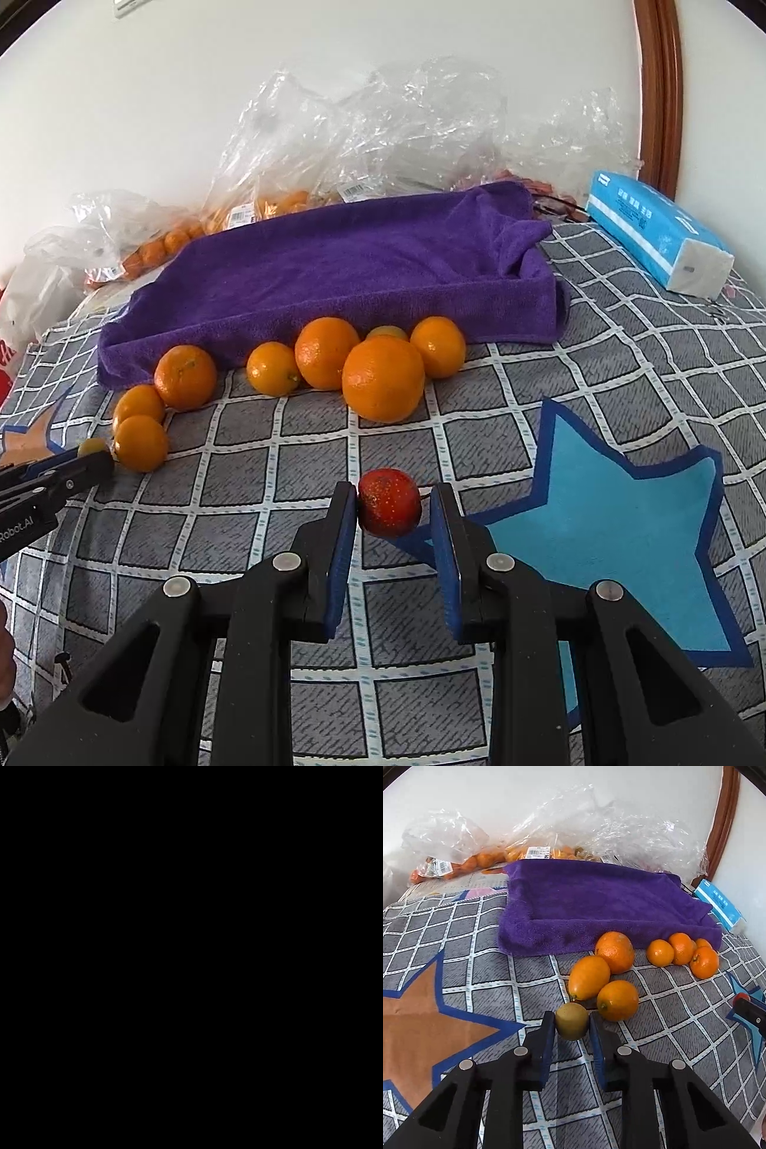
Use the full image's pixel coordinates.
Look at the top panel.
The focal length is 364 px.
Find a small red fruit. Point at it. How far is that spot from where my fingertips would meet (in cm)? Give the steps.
Where the fingertips would meet: pixel (396, 501), depth ≈ 12.9 cm
Small red fruit: pixel (390, 499), depth ≈ 11.1 cm
Forward = object depth - fingertip depth = 11.1 - 12.9 = -1.8 cm
Right of the fingertips ≈ -0.2 cm
Down from the fingertips ≈ -0.6 cm
Straight-line distance = √(forward² + right² + down²) = √((-1.8)² + (-0.2)² + (-0.6)²) = 1.9 cm
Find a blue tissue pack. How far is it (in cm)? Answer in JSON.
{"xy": [658, 236], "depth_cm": 22.5}
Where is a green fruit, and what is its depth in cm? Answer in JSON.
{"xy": [92, 446], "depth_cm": 15.5}
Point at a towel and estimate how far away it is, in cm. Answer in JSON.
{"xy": [345, 266], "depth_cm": 30.0}
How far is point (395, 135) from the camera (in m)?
0.323
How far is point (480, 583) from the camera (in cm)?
7.1
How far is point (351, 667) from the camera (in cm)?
11.0
